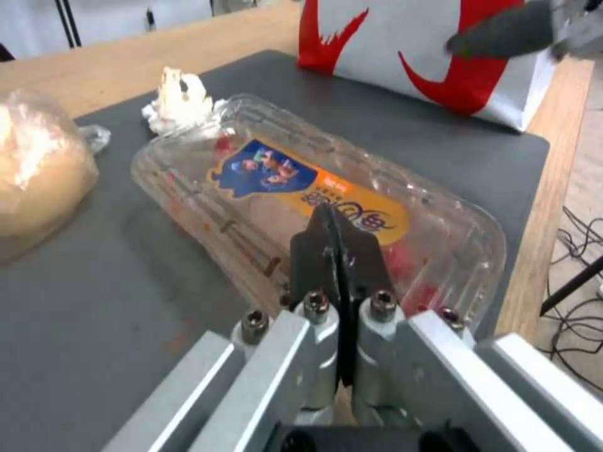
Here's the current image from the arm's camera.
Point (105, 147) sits 27.8 centimeters from the camera.
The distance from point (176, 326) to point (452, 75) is 30.3 centimeters.
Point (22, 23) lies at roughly 209.9 centimeters from the camera.
